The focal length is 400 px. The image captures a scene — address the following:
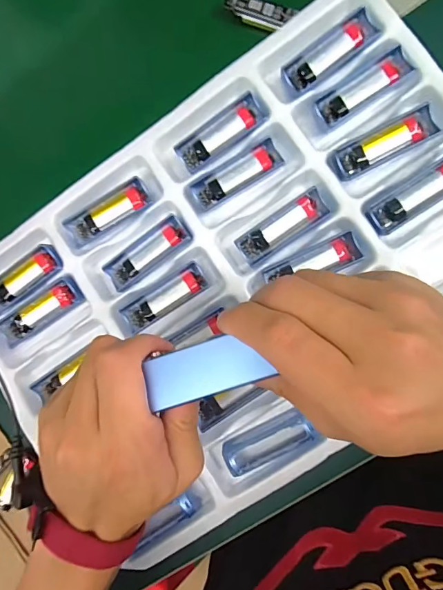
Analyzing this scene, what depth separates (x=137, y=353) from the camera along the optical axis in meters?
0.184

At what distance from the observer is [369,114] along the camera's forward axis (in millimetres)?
334

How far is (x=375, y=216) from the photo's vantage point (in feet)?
1.067

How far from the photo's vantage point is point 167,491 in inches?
7.62

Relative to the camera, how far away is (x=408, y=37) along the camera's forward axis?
0.317 metres

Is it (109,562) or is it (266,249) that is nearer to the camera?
(109,562)

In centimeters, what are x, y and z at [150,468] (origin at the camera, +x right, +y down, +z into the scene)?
(-3.2, 7.8, 18.1)

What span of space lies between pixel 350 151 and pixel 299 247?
88mm

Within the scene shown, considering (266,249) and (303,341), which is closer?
(303,341)

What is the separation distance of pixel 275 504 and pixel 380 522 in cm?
9.7

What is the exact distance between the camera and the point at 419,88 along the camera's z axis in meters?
0.320

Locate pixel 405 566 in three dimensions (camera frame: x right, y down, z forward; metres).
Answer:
(0.107, 0.159, 0.235)

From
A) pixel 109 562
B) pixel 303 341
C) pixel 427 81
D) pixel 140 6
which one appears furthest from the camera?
pixel 140 6

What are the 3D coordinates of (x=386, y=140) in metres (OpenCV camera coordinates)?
(0.133, -0.125, 0.325)

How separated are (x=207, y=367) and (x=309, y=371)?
54mm

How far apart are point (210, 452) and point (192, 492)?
0.038 m

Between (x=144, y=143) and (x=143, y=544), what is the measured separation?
0.344m

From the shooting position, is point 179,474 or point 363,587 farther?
point 363,587

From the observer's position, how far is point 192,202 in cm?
34.8

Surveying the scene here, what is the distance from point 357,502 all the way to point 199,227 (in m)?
0.261

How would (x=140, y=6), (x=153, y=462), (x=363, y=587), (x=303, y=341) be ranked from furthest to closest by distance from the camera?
(x=140, y=6)
(x=363, y=587)
(x=153, y=462)
(x=303, y=341)

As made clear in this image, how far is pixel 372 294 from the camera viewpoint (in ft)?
0.535

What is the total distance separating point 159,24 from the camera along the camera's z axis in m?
0.968
